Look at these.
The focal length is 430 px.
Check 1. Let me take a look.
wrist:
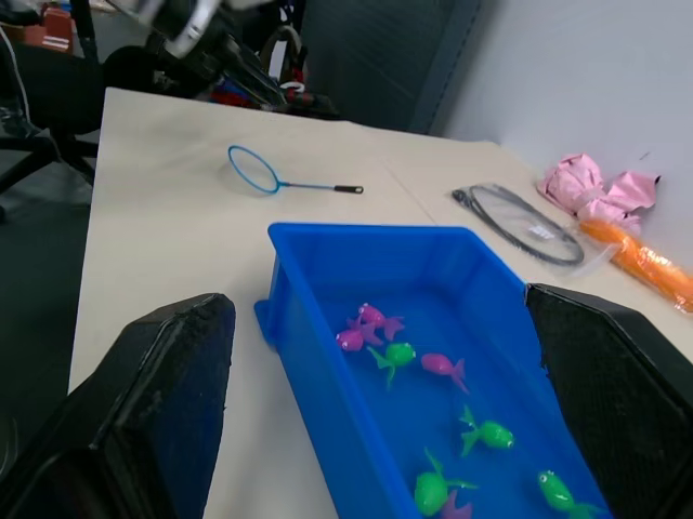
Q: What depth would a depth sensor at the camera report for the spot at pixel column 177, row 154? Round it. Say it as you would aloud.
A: fifty-one centimetres
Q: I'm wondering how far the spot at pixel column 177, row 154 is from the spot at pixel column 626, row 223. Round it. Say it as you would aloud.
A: seventy-one centimetres
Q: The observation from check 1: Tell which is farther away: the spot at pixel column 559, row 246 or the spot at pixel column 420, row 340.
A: the spot at pixel column 559, row 246
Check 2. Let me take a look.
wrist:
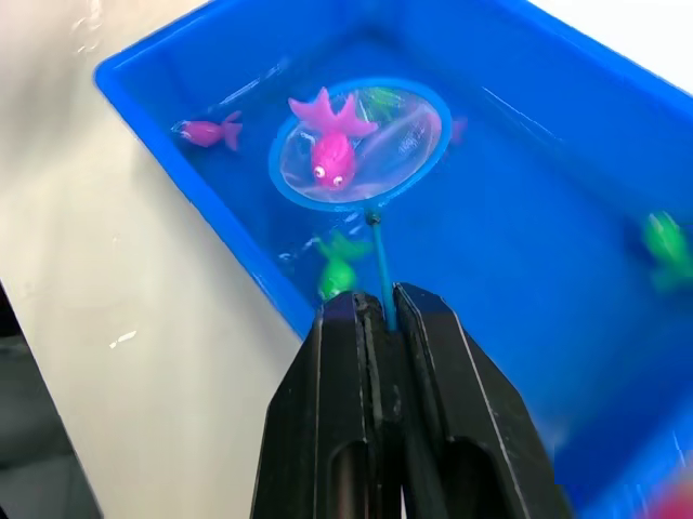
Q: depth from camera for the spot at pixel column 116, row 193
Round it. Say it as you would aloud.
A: twenty-nine centimetres
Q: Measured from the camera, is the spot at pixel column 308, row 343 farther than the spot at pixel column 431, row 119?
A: no
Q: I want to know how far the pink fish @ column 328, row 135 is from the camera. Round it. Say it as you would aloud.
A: eighteen centimetres
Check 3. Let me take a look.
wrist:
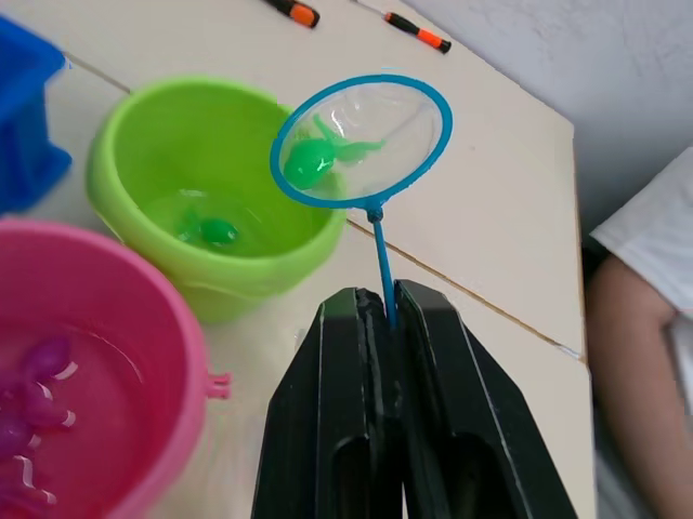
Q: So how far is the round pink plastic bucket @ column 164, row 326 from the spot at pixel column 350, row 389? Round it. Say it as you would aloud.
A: twelve centimetres
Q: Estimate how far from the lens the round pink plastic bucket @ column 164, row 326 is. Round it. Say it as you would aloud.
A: sixteen centimetres
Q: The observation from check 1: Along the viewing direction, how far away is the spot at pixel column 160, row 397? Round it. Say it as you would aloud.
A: six centimetres
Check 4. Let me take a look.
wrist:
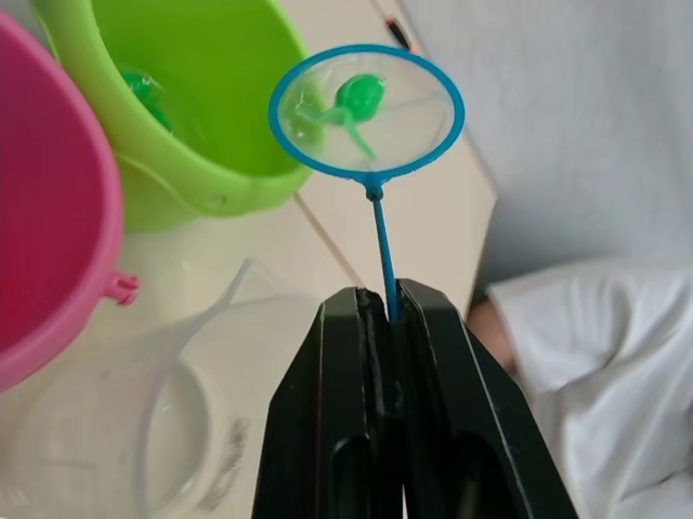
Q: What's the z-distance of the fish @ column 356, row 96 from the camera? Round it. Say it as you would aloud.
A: seventeen centimetres
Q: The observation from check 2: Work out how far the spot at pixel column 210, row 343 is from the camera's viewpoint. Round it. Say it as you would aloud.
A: twenty-four centimetres
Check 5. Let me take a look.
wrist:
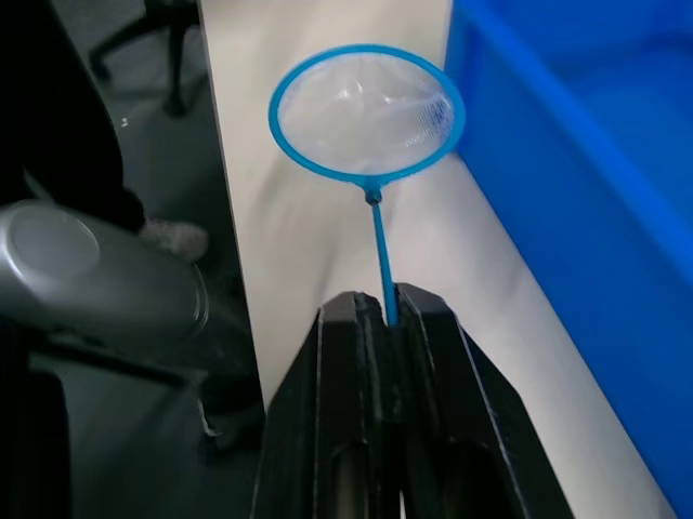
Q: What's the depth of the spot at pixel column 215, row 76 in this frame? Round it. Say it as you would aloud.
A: thirty-one centimetres
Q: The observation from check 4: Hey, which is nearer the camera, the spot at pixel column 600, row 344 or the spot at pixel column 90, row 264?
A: the spot at pixel column 90, row 264
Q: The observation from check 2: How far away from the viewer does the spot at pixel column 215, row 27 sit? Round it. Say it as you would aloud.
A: twenty-four centimetres
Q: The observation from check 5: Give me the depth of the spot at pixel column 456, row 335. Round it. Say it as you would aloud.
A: seven centimetres
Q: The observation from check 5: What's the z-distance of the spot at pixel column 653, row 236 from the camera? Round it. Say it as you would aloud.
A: twelve centimetres
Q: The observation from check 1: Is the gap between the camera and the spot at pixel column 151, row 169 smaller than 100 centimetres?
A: yes
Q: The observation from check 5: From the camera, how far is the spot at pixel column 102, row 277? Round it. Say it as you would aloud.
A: thirty-five centimetres
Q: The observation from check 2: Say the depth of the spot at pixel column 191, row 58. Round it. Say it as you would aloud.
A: twenty-four centimetres
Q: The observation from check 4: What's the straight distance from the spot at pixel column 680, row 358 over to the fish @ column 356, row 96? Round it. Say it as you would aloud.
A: sixty-four centimetres
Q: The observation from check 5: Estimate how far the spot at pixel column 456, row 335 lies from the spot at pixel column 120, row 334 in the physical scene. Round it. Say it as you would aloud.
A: thirty-eight centimetres
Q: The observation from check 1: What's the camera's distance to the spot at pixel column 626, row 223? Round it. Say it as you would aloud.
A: seventy-one centimetres
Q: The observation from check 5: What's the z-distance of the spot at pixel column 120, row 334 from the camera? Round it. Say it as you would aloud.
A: thirty-eight centimetres
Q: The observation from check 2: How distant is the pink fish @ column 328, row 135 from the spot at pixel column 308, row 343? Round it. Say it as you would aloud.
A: thirteen centimetres
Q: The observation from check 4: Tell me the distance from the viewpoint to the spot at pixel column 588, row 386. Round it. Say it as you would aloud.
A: fifty-nine centimetres
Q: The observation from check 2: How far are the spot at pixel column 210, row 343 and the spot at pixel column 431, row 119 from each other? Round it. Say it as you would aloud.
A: sixteen centimetres
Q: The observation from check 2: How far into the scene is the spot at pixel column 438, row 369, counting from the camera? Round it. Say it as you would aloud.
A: six centimetres
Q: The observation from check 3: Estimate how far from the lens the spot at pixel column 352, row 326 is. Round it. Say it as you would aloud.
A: seven centimetres
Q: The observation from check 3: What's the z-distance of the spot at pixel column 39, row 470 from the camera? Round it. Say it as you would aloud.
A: sixteen centimetres
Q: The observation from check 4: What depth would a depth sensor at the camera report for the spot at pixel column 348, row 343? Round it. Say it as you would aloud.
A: seven centimetres
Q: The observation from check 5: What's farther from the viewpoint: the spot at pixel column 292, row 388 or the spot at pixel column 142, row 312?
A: the spot at pixel column 142, row 312
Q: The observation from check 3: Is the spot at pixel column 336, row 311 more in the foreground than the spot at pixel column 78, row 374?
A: yes
